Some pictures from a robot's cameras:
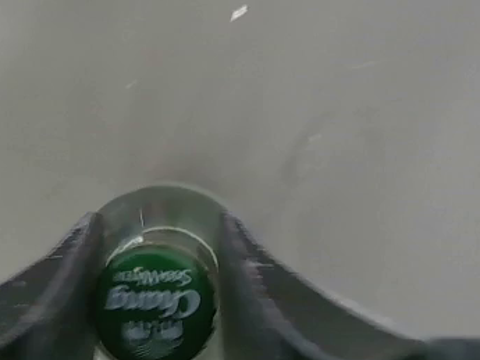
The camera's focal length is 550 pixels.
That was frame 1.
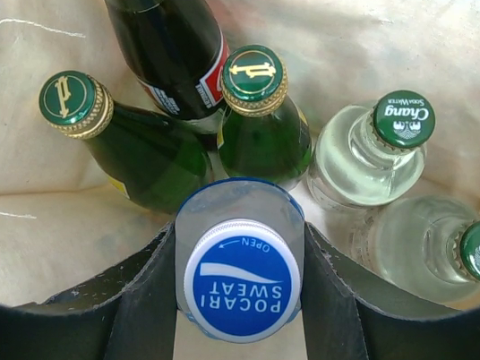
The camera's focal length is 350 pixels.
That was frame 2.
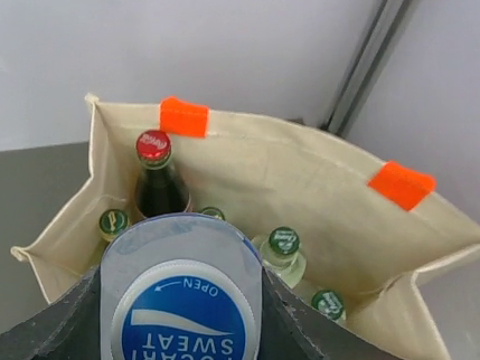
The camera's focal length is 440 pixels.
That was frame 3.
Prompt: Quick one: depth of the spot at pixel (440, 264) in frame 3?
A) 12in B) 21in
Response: A) 12in

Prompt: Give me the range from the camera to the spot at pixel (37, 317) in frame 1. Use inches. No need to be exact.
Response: 3in

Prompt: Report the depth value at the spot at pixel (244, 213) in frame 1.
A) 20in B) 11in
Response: B) 11in

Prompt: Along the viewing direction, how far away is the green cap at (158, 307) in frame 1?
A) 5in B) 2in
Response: A) 5in

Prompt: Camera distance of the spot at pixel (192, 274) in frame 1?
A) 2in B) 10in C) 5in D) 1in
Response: C) 5in

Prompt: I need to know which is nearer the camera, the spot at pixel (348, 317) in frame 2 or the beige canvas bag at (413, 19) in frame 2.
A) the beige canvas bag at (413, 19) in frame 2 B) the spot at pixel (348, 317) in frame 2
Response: B) the spot at pixel (348, 317) in frame 2

